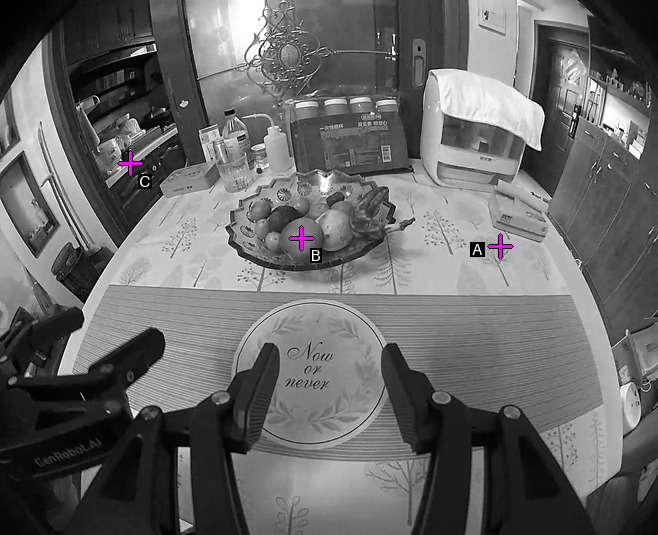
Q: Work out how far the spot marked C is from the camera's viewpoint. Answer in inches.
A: 40.8 in
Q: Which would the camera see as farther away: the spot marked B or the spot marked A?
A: The spot marked A
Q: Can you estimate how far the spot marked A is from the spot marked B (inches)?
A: 15.1 in
